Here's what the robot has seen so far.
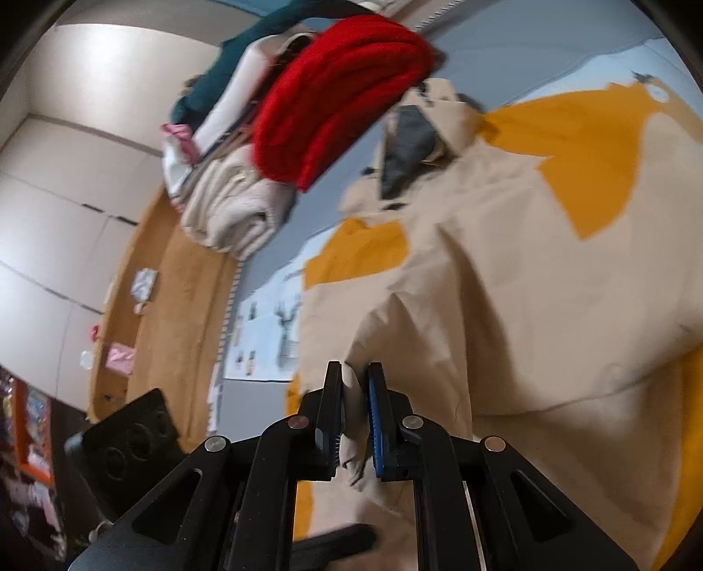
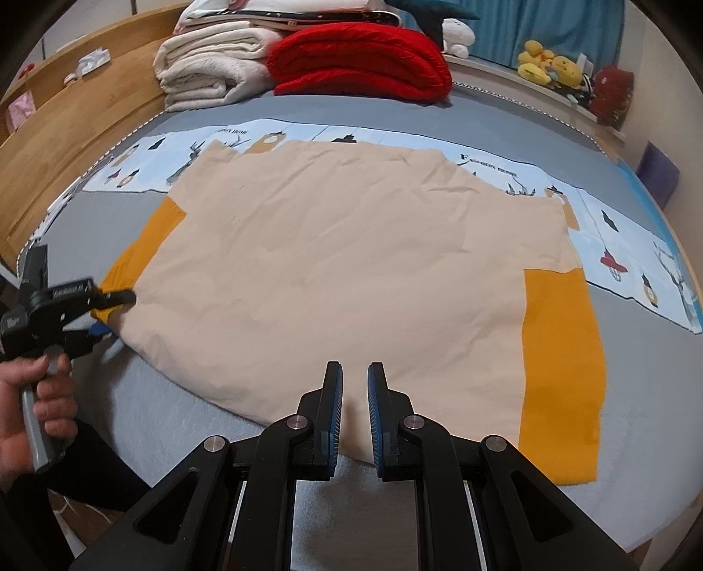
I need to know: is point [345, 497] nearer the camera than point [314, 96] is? Yes
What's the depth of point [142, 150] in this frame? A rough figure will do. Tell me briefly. Measured from the camera, point [142, 150] is 57 cm away.
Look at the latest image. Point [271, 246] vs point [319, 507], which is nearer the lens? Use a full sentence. Between point [271, 246] and point [319, 507], the one closer to the camera is point [319, 507].
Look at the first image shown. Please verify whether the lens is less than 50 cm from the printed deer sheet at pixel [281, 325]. No
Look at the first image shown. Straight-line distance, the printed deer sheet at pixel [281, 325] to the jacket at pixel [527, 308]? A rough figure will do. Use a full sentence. The distance from the printed deer sheet at pixel [281, 325] to the jacket at pixel [527, 308] is 54 cm.
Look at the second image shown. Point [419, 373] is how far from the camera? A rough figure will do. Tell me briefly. The camera is separated from point [419, 373] by 18 cm.
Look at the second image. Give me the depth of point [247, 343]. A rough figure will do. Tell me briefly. The picture puts point [247, 343] at a depth of 19 cm.
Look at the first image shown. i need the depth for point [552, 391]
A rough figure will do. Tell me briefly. The camera's distance to point [552, 391] comes out to 14 cm.
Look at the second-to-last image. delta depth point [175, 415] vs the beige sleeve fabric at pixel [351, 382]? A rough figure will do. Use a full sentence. How much farther point [175, 415] is than the beige sleeve fabric at pixel [351, 382] from the camera: 81 cm.
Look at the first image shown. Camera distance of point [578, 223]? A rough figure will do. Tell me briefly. Point [578, 223] is at a depth of 15 cm.
